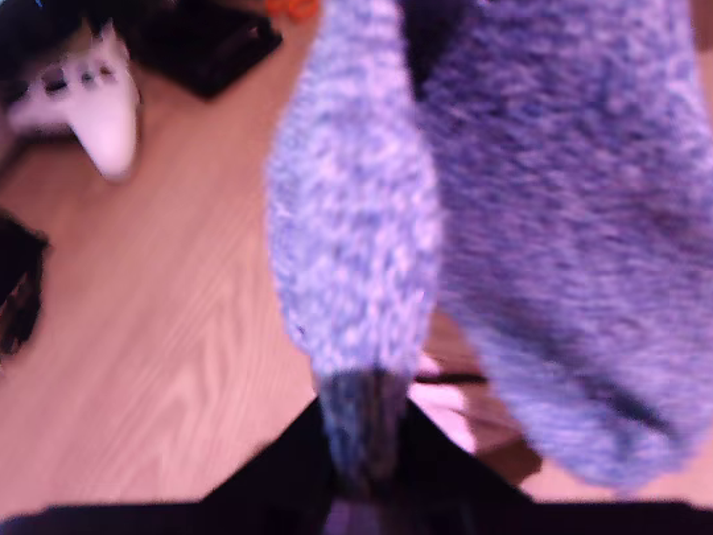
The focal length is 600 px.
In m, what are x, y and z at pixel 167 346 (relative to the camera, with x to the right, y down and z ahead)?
(-0.114, 0.047, 0.357)

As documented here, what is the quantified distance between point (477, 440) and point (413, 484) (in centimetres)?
20.3

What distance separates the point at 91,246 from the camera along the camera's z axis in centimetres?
41.4

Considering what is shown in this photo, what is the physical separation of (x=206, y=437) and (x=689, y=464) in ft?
0.764

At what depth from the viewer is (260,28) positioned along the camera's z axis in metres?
0.493

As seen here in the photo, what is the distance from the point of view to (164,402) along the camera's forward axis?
0.336 metres

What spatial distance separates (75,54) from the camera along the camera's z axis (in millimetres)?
485

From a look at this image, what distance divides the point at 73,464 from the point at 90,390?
0.043m

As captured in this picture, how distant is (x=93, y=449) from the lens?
32.8cm

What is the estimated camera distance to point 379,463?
0.093 m

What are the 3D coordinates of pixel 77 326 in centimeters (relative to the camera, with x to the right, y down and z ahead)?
(-17.7, 3.8, 37.7)

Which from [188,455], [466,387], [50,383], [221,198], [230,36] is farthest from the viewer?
[230,36]

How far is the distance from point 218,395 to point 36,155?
28.9 cm

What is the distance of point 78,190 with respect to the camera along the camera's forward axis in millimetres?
449

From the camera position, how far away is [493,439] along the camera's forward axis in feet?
0.911

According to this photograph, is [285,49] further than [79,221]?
Yes

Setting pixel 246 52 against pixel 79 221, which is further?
pixel 246 52
